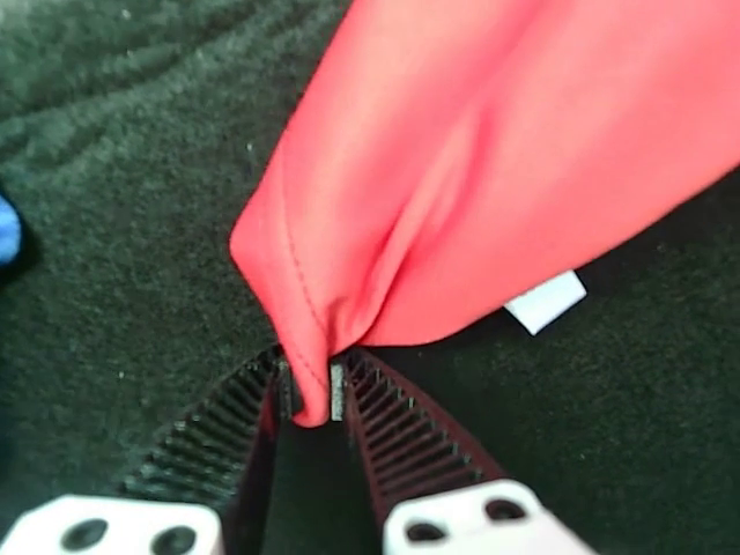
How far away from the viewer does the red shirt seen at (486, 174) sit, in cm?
About 11.7 centimetres
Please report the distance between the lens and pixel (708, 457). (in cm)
About 15.2 centimetres
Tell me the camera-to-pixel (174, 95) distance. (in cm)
About 11.9 centimetres
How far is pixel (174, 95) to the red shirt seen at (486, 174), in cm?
About 7.3 centimetres
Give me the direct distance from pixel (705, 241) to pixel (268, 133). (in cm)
About 10.9 centimetres
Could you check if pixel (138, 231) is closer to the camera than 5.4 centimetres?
No
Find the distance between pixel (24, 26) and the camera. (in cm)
About 11.4 centimetres
